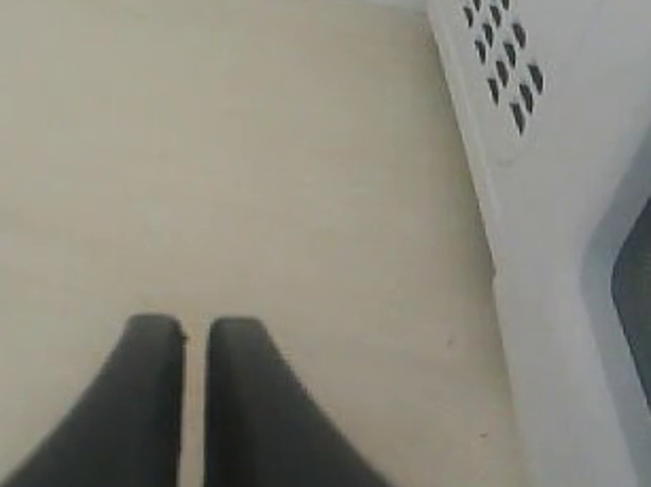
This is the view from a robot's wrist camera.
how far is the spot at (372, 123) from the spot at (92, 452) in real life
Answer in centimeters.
47 cm

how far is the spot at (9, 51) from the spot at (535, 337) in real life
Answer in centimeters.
29 cm

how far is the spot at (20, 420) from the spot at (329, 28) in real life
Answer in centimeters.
35 cm

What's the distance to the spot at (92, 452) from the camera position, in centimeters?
8 cm

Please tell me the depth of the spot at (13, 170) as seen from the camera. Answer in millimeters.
435 mm

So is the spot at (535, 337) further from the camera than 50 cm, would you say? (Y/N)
N

